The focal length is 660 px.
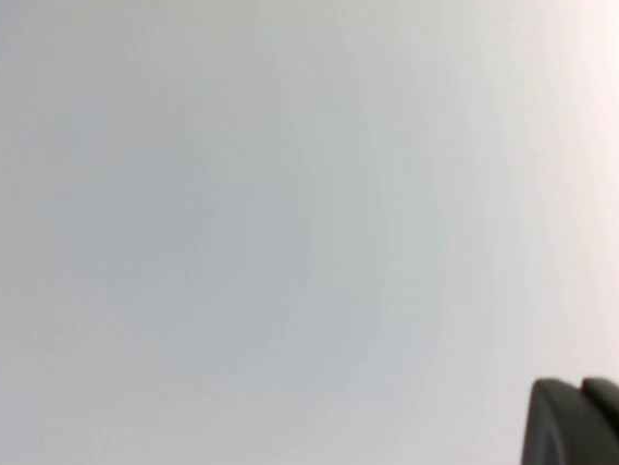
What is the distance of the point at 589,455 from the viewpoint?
8.8cm

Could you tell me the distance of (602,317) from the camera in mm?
474

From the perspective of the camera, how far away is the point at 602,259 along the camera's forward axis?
0.474 meters

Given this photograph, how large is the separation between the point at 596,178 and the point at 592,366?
0.135 meters

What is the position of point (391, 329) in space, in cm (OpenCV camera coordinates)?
(5.8, 6.9, 46.6)

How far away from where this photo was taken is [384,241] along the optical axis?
18.34 inches

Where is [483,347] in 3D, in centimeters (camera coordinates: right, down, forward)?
(12.4, 8.2, 47.0)

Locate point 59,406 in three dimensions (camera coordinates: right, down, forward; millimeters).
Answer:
(-172, 120, 455)

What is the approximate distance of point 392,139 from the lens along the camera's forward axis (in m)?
0.466

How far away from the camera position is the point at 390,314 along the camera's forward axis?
0.466 metres

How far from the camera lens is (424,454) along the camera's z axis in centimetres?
46.7

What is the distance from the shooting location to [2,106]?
17.72 inches

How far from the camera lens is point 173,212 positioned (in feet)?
1.504

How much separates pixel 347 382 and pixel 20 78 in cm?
30.4

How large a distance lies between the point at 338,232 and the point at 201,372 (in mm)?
137

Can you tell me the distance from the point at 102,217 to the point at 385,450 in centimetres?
25.6

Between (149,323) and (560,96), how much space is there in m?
0.330

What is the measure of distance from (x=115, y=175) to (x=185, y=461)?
8.00 inches
